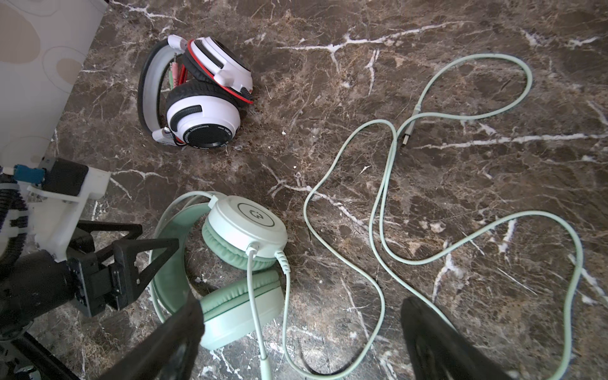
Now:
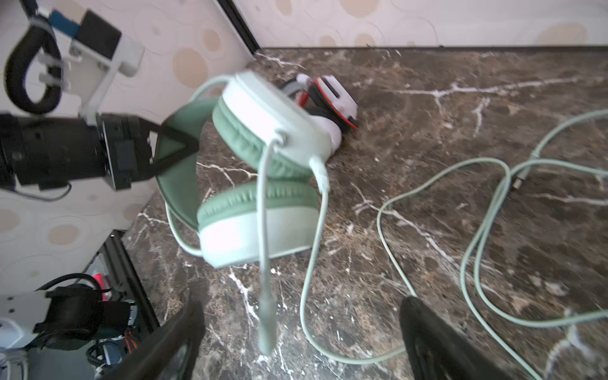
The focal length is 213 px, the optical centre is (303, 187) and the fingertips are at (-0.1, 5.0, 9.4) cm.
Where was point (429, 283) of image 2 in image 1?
[345, 249]
